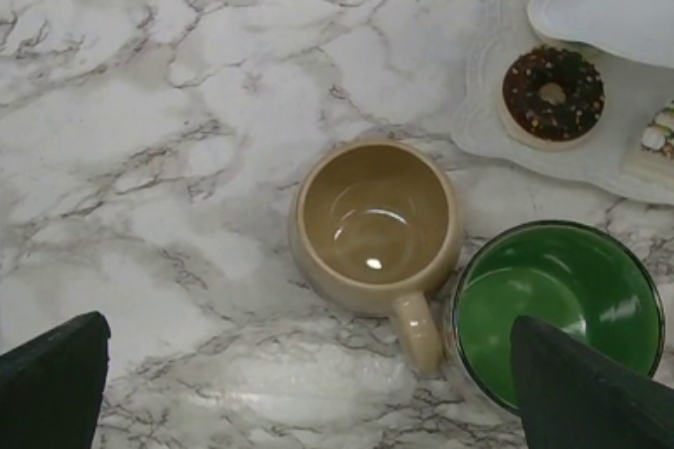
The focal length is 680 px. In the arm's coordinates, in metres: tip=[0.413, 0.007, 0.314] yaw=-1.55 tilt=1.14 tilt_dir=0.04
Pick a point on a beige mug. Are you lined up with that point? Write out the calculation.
Beige mug: at (371, 224)
Going straight down, the gripper lands at: (345, 396)
Error right in the picture ≈ 0.017 m
Error up in the picture ≈ 0.108 m
Picture right, in the arm's axes = (cos(yaw), sin(yaw)) = (cos(-1.55), sin(-1.55)) = (0.021, -1.000)
Picture up, in the arm's axes = (-sin(yaw), cos(yaw)) = (1.000, 0.021)
Move = error right × picture right + error up × picture up = 0.017 × (0.021, -1.000) + 0.108 × (1.000, 0.021) = (0.108, -0.015) m
Goal = tip + move = (0.413, 0.007) + (0.108, -0.015) = (0.521, -0.008) m
Distance to move = √(0.108² + (-0.015)²) = 0.109 m
Lined up (within 0.02 m)? 0.109 ≥ 0.02, so no
